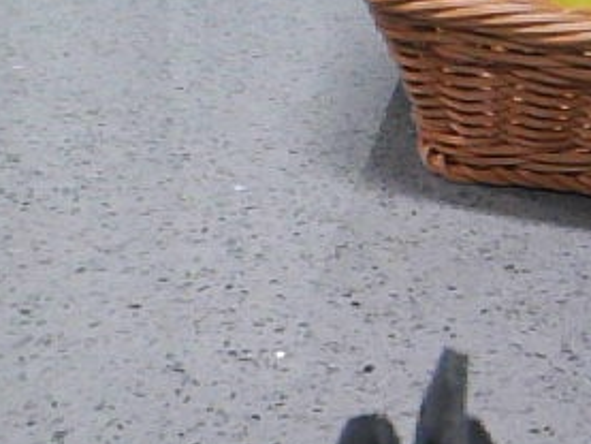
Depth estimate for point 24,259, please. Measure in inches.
10.9 inches.
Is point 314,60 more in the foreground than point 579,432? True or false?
False.
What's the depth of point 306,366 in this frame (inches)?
9.6 inches.
